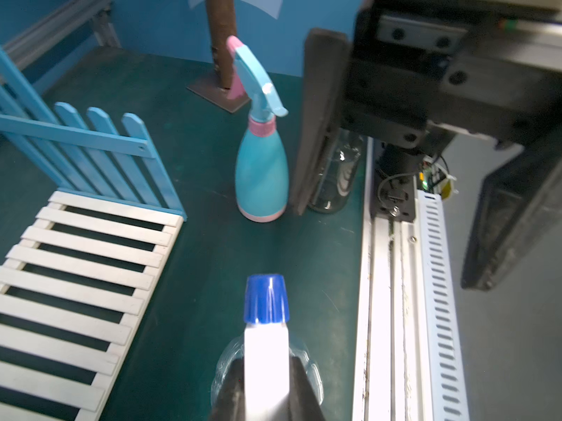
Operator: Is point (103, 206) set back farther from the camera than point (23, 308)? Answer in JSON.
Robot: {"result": true}
